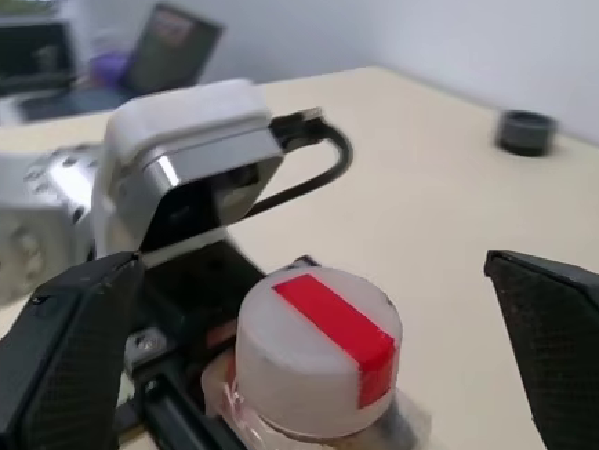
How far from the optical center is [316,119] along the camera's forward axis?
0.18m

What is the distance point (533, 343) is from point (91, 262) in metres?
0.07

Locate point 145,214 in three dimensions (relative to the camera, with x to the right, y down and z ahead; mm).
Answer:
(-42, -3, 147)

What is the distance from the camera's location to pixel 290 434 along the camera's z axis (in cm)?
12.4

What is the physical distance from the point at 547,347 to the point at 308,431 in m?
0.06

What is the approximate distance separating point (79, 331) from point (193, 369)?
9.6 cm

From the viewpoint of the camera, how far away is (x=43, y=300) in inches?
2.94

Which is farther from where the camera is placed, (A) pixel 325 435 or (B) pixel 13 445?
(A) pixel 325 435

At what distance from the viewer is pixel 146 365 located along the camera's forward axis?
161 mm

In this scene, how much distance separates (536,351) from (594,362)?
16mm

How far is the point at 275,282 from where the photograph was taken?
144 mm

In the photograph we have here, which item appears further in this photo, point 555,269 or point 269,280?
point 269,280

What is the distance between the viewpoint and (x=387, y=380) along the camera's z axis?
12.1 centimetres

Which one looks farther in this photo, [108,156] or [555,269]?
[108,156]

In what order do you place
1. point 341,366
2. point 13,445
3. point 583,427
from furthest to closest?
1. point 341,366
2. point 583,427
3. point 13,445

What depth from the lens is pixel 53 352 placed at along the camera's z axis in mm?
64

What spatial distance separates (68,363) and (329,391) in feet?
0.20

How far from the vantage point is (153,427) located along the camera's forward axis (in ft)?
0.50

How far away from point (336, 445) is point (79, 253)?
0.13 meters

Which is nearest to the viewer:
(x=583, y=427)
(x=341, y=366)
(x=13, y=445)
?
(x=13, y=445)

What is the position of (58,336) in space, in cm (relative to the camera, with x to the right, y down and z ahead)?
(-3.0, 1.4, 6.7)

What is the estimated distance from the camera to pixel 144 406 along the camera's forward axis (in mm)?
158

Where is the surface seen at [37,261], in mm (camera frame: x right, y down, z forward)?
(-101, 14, 204)
